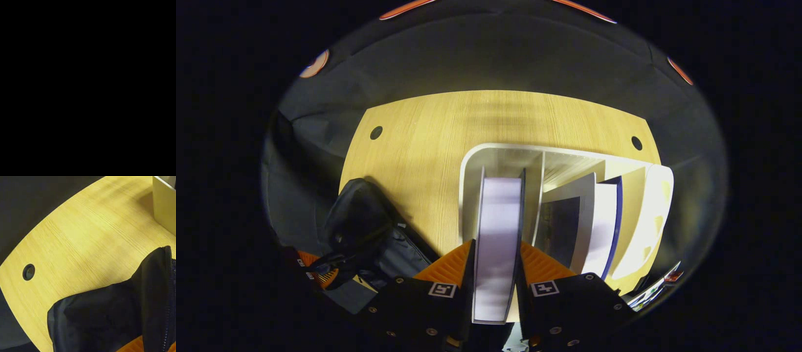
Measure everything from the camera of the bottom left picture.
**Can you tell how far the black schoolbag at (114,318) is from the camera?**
The depth is 30.2 centimeters.

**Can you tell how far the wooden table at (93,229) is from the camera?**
The depth is 41.7 centimeters.

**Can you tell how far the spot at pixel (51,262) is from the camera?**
The depth is 42.8 centimeters.

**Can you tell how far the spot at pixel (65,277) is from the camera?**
The depth is 40.1 centimeters.

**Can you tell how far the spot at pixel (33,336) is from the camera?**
The depth is 38.8 centimeters.

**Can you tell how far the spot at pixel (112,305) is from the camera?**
The depth is 31.3 centimeters.

